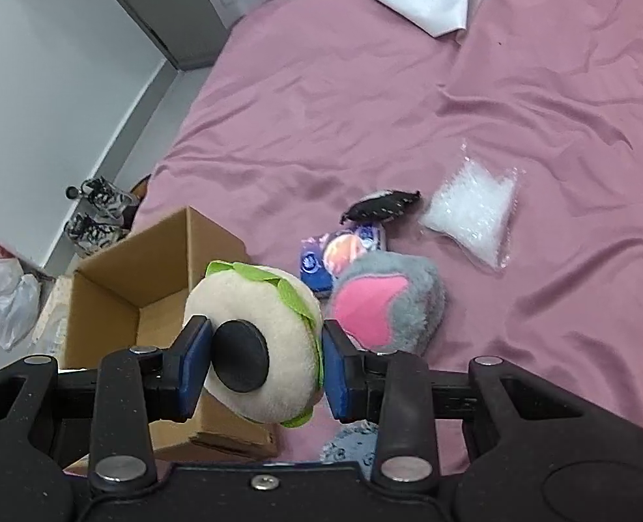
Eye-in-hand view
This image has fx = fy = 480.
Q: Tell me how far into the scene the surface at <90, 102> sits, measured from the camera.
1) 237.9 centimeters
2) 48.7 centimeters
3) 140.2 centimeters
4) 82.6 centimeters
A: 3) 140.2 centimeters
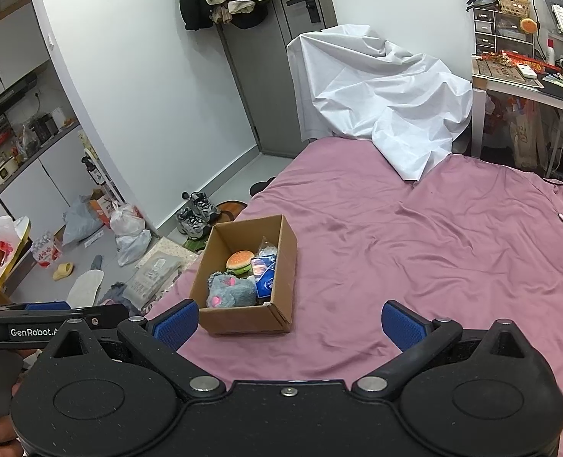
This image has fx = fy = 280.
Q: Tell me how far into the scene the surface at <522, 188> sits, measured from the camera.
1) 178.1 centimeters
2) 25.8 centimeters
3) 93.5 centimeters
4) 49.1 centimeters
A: 4) 49.1 centimeters
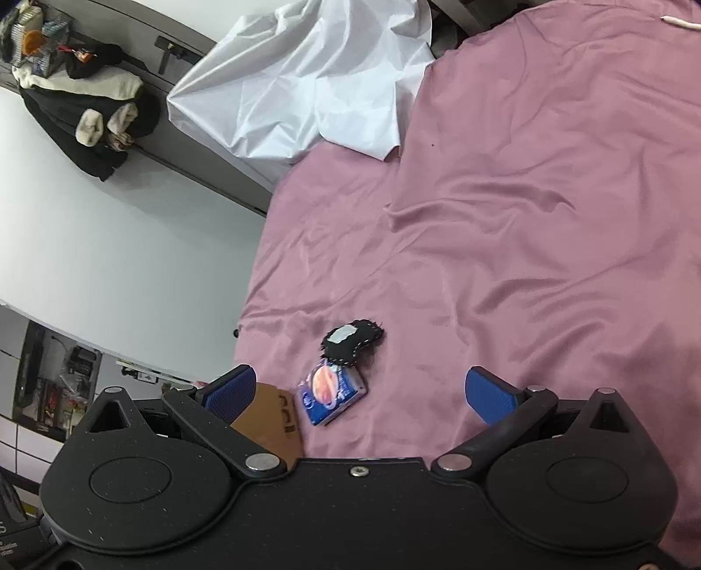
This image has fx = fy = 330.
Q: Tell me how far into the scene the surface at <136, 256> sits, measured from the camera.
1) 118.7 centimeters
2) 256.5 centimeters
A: 1) 118.7 centimeters
